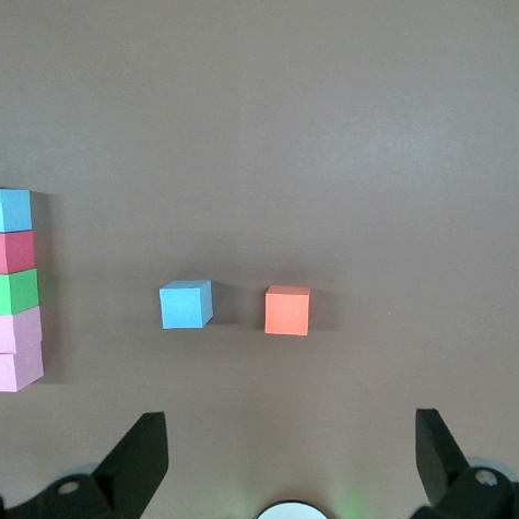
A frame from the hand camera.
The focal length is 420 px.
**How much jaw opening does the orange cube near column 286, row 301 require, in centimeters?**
Maybe 6.2 centimeters.

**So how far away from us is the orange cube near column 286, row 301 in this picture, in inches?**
Roughly 23.8 inches from the viewpoint.

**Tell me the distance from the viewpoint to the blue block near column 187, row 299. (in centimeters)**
That's 60.1 centimeters.

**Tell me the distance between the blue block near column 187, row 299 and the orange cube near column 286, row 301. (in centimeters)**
It comes to 14.1 centimeters.

